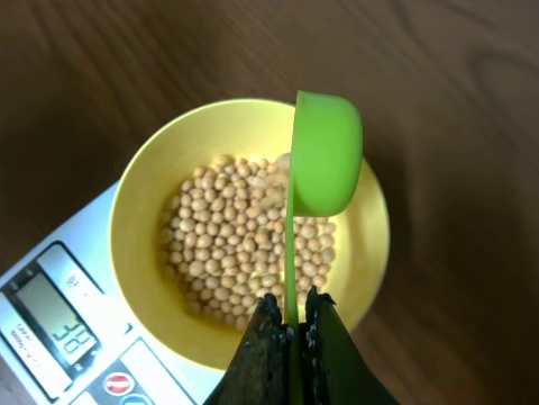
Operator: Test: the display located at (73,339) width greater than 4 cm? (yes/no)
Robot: No
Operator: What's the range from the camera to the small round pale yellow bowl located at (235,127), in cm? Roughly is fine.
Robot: 18 cm
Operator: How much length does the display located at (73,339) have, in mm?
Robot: 51 mm
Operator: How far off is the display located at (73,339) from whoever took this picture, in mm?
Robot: 196 mm
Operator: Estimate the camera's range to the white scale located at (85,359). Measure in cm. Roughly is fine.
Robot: 19 cm
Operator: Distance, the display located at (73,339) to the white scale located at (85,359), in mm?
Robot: 13 mm
